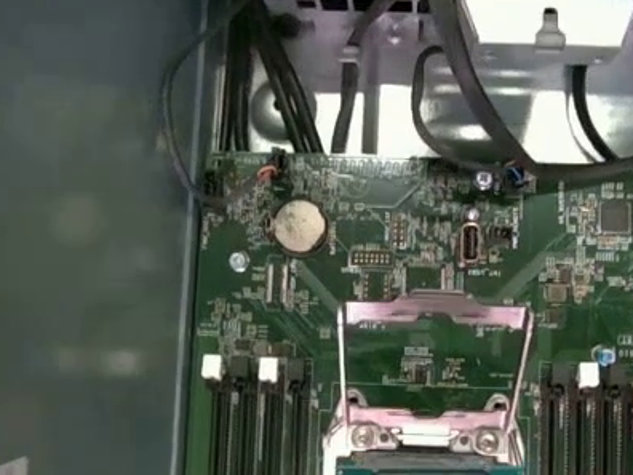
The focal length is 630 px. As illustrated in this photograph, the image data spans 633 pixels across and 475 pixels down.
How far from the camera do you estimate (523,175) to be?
0.746 ft

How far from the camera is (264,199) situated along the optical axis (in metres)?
0.256

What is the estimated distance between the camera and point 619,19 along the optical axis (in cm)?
16.5

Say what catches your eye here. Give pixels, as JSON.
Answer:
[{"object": "cpu cover", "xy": [435, 309]}]

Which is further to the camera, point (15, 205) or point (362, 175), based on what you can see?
point (362, 175)

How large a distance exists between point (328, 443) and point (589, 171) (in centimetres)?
14.2

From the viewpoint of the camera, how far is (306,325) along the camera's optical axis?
246mm

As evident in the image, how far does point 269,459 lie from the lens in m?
0.237

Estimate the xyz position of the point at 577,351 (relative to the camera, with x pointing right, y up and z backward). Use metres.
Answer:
(0.100, -0.043, -0.230)

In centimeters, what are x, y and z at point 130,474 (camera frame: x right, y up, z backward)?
(-5.9, -7.5, -20.3)

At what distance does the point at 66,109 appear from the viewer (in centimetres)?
16.3

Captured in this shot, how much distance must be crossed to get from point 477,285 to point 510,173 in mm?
45

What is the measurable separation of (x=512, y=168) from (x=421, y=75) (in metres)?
0.046

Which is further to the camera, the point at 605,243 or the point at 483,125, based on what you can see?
the point at 605,243

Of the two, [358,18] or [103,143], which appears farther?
[358,18]

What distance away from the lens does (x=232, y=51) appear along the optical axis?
282 millimetres

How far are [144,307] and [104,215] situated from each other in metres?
0.041

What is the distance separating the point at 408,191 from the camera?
0.816 ft
